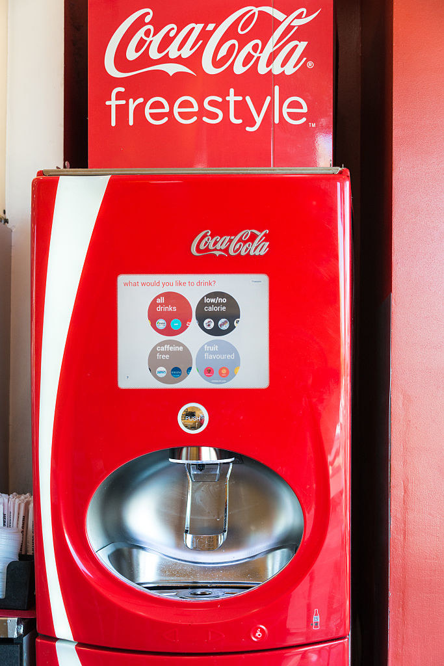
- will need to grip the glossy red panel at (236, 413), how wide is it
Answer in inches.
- Best guess: 25.1 inches.
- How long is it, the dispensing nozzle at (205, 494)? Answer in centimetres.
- My estimate is 22.3 centimetres.
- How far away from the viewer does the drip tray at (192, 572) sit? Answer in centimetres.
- I'd say 190.6 centimetres.
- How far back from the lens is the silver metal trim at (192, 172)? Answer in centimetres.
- 185.4 centimetres or so.
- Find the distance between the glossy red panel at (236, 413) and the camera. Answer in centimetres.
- 179.8 centimetres.
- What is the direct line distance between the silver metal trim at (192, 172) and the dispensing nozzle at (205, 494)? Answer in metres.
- Close to 0.697 metres.
